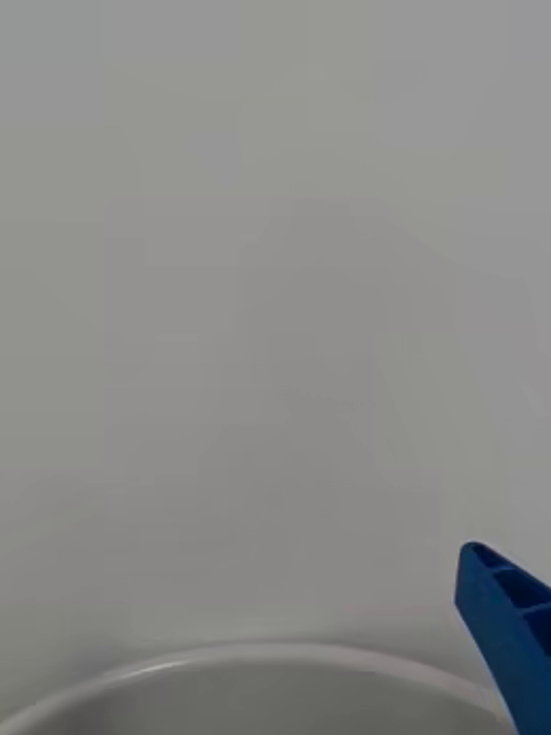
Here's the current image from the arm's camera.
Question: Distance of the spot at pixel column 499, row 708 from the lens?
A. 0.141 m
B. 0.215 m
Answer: B.

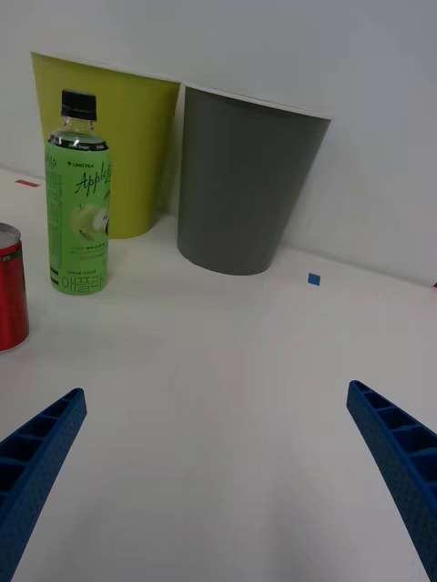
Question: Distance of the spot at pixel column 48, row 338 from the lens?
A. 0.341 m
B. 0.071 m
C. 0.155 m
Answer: A.

